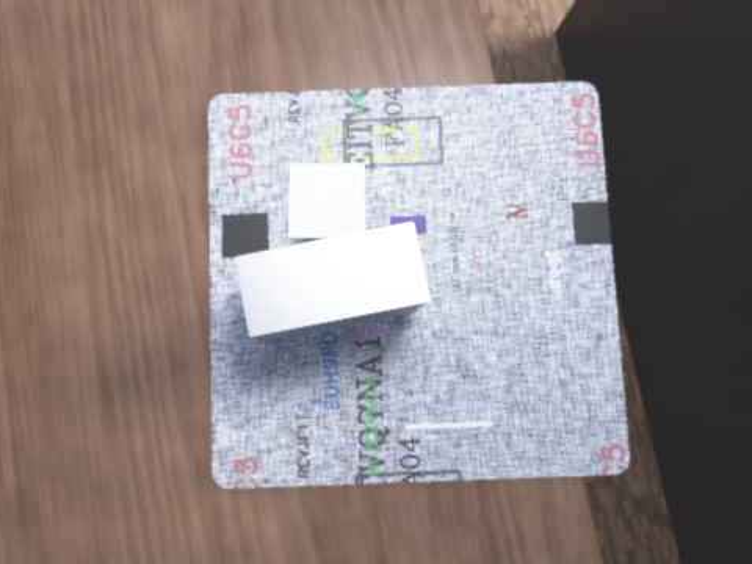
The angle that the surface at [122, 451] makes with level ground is 0°.
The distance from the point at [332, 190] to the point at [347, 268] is 12.9 cm.
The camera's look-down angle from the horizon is 82°.
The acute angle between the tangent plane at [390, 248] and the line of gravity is 90°.
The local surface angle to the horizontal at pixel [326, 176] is 0°.
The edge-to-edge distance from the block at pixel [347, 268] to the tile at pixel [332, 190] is 1.4 cm.
